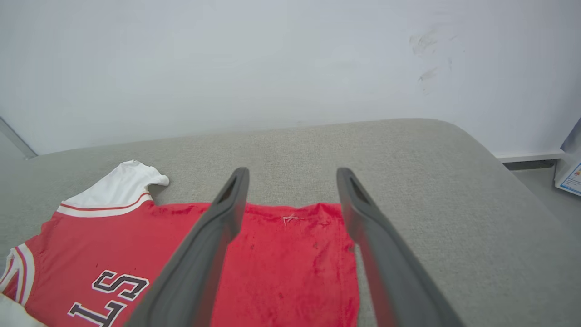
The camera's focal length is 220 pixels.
Estimate depth: point (378, 295). Use centimeters. Leave out the unit. -> 6.4
Estimate depth: point (470, 88). Use centimeters. Leave out the unit. -> 59.2
Estimate depth: point (312, 206). Use centimeters. Leave out the unit. -> 27.6
